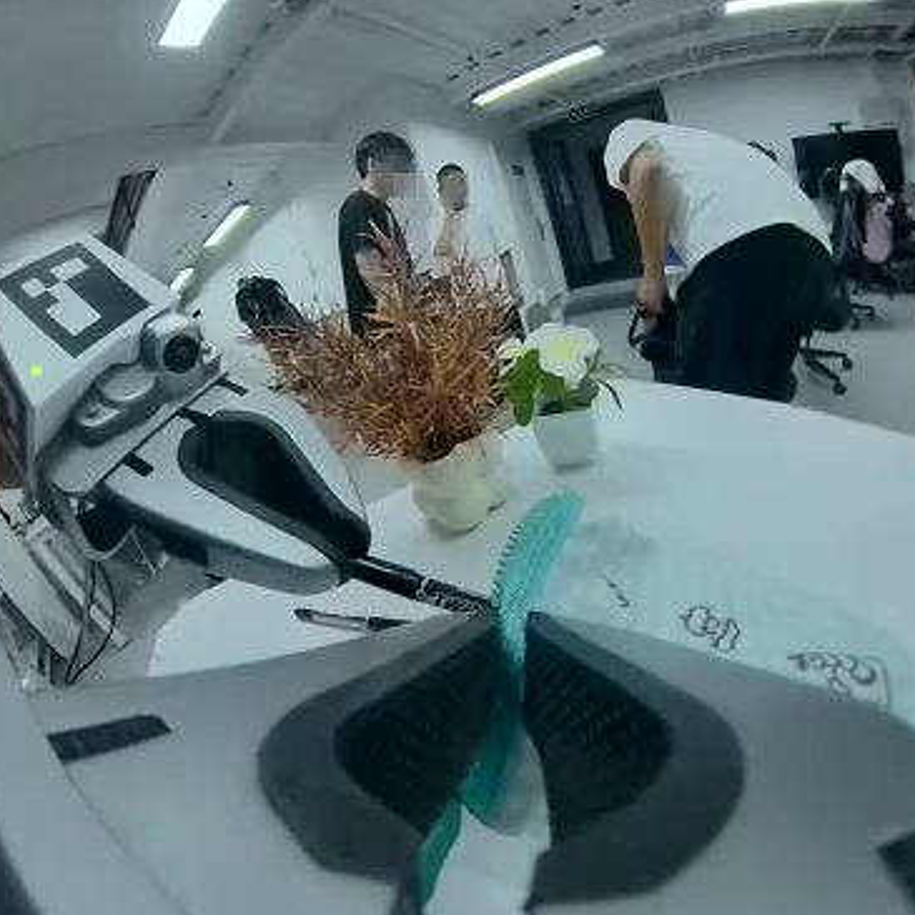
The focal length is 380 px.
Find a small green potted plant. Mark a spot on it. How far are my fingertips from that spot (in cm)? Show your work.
Where the fingertips would meet: at (488, 610), depth ≈ 10.7 cm
Small green potted plant: at (560, 372), depth ≈ 32.1 cm
Forward = object depth − fingertip depth = 32.1 − 10.7 = 21.4 cm
Right of the fingertips ≈ 4.9 cm
Down from the fingertips ≈ -10.5 cm
Total distance = √(forward² + right² + down²) = √(21.4² + 4.9² + (-10.5)²) = 24.3 cm
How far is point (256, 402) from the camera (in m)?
0.165
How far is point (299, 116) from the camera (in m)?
2.525
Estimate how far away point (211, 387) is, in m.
0.156
